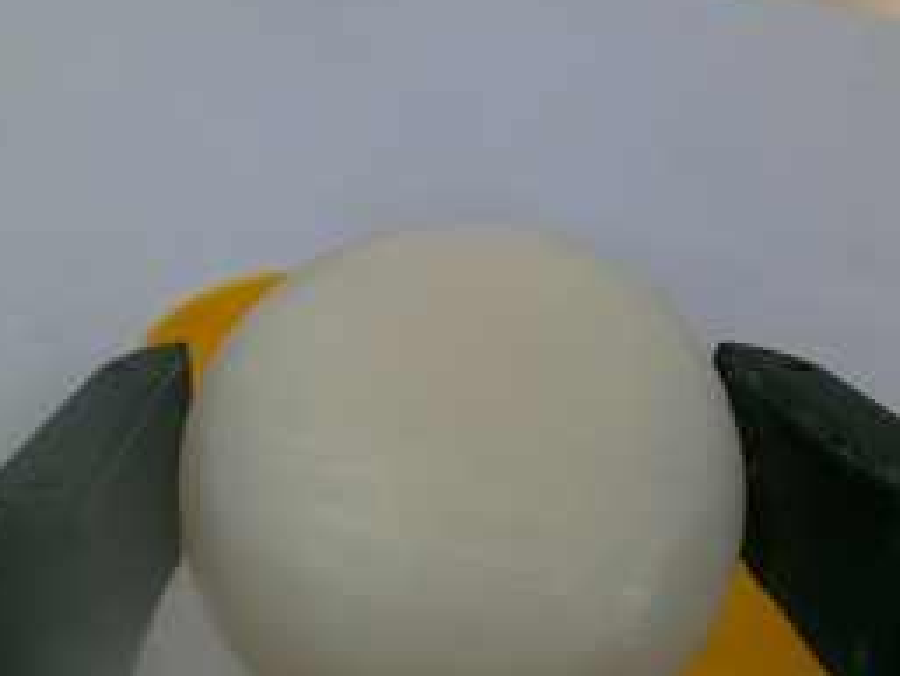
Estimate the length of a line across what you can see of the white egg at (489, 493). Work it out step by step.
Real size ≈ 5.6 cm
Edges: (183, 493), (740, 493)
Size in pixels = 740 - 183 = 557 px
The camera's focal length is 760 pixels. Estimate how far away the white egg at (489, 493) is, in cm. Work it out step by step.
Depth = focal length * real size / size in pixels = 760 * 5.6 / 557 = 7.6 cm
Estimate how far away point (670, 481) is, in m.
0.072
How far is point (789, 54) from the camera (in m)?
0.271
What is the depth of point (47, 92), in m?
0.297
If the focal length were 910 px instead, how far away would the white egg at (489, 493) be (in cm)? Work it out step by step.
Depth = focal length * real size / size in pixels = 910 * 5.6 / 557 = 9.1 cm
